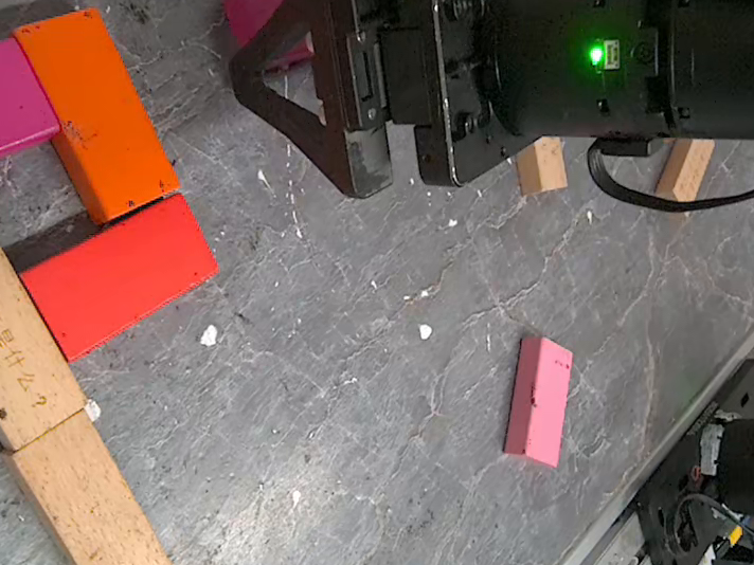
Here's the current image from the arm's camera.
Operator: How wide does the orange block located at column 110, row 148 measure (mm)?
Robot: It measures about 27mm.
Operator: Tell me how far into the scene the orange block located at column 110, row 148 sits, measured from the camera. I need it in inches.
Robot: Close to 9.2in.
